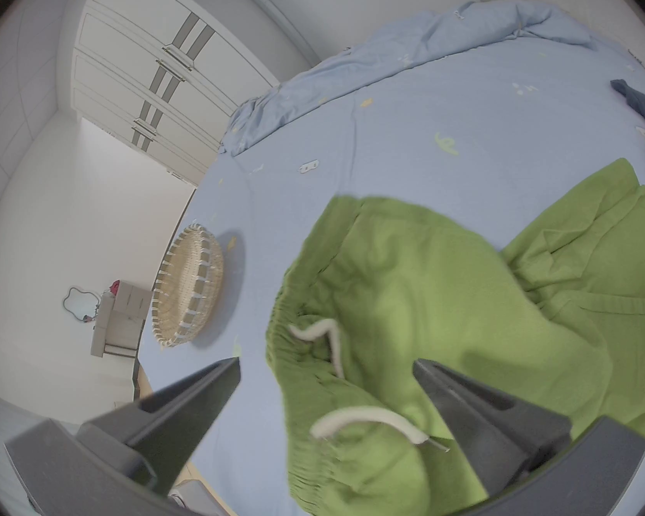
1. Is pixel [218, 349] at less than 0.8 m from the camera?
yes
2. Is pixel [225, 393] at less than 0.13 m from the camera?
yes
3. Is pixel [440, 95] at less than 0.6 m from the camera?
yes
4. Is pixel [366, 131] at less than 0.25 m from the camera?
no
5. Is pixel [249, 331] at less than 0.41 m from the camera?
yes
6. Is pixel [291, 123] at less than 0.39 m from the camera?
no
